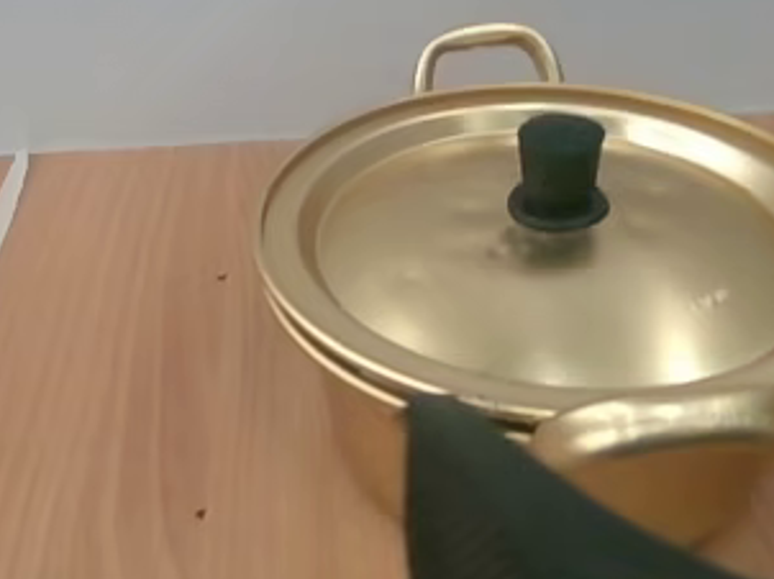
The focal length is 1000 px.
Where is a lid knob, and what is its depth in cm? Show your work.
Pixel: (557, 201)
Opposite edges: (558, 114), (558, 231)
Span in pixels = 231 - 114 = 117 px
Physical span ≈ 3.2 cm
Depth = focal length * physical span / span in pixels = 1000 * 3.2 / 117 = 27.4 cm
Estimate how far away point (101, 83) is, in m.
0.485
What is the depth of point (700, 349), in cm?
23.4
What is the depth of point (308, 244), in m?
0.285
